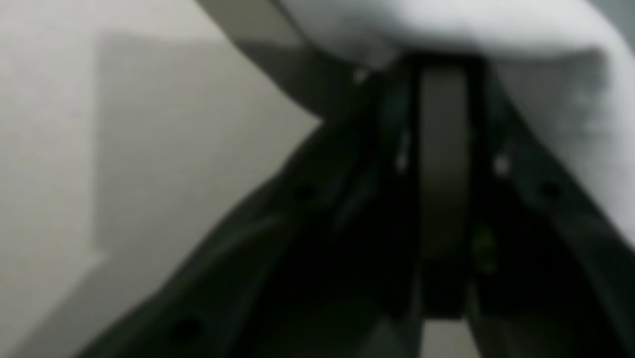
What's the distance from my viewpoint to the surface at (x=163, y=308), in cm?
about 6.9 cm

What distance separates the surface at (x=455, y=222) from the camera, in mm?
about 94 mm

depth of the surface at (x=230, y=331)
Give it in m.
about 0.066 m

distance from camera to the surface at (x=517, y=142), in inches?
about 3.6 in

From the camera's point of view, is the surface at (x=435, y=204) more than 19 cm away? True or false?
false

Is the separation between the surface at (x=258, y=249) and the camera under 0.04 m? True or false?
false

